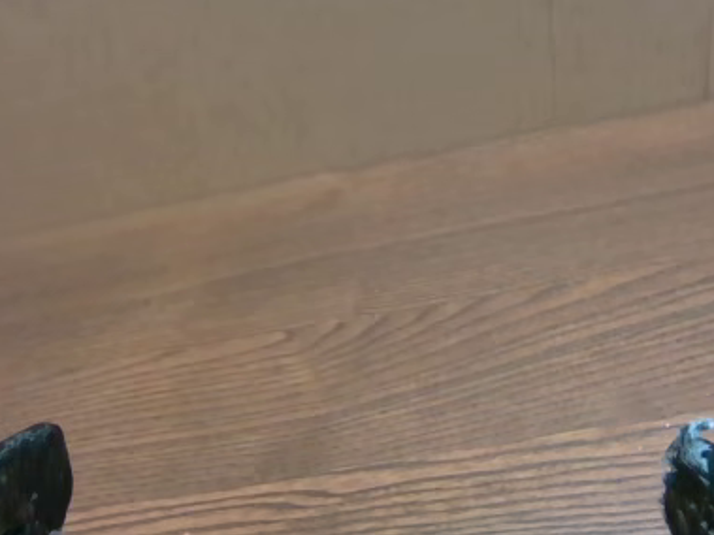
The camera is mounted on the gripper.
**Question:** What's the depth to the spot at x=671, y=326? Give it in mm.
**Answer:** 337 mm

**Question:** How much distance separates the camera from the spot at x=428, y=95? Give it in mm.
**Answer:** 587 mm

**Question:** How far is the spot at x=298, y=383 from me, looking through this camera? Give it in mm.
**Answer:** 369 mm

